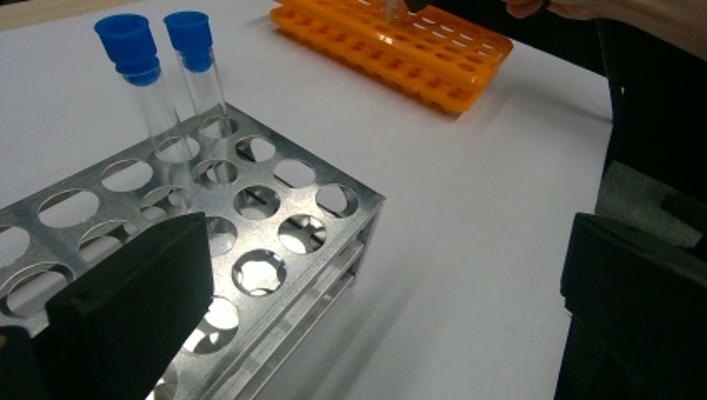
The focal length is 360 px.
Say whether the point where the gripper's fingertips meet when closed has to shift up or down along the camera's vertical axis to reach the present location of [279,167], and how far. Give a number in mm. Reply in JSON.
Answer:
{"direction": "up", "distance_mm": 22}

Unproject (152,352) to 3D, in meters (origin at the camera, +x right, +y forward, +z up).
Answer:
(-0.037, 0.066, -0.028)

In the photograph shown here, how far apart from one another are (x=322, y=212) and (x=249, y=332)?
5.5 cm

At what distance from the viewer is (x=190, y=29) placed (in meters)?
0.136

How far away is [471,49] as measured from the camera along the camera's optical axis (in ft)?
1.149

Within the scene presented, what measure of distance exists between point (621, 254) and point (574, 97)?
434 millimetres

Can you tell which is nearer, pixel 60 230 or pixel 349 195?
pixel 60 230

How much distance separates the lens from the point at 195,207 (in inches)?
5.48

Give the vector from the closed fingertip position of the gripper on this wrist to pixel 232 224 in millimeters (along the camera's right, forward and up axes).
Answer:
(-56, 25, -3)

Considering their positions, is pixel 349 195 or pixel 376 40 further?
pixel 376 40

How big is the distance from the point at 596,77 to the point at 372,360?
48.9cm

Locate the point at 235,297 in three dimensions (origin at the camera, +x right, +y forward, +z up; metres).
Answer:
(-0.038, 0.118, -0.032)

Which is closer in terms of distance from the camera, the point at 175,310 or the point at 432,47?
the point at 175,310

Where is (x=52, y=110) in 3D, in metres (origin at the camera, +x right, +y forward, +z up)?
(-0.220, 0.263, 0.065)

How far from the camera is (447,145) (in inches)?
12.63

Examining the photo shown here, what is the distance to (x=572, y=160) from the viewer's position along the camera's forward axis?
34.0cm

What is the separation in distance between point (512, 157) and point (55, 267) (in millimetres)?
326

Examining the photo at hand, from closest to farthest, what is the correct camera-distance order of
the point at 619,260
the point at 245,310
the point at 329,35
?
the point at 619,260, the point at 245,310, the point at 329,35

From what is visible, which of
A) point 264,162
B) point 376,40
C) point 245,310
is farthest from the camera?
point 376,40

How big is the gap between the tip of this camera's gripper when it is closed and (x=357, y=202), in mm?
46

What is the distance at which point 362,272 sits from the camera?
0.724 ft

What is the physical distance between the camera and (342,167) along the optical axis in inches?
10.98

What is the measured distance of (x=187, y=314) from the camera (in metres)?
0.076

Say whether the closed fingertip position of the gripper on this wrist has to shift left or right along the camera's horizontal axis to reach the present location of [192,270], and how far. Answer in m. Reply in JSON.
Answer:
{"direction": "left", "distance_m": 0.045}

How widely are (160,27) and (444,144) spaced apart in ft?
1.014

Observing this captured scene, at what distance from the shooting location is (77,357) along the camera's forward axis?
0.172ft

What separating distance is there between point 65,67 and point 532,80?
0.478 meters
